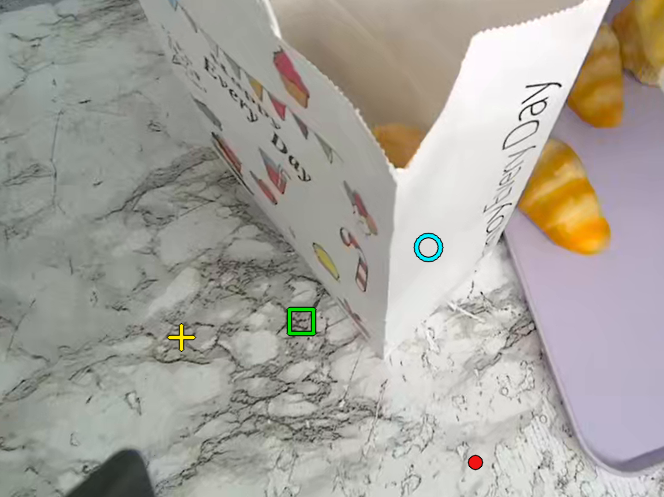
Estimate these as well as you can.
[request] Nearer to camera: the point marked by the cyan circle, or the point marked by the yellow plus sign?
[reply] the point marked by the cyan circle
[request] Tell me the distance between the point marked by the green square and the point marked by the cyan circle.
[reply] approx. 17.6 cm
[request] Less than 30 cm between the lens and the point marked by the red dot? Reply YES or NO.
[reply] NO
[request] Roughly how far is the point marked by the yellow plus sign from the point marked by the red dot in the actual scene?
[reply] approx. 21.4 cm
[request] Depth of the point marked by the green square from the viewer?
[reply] approx. 42.9 cm
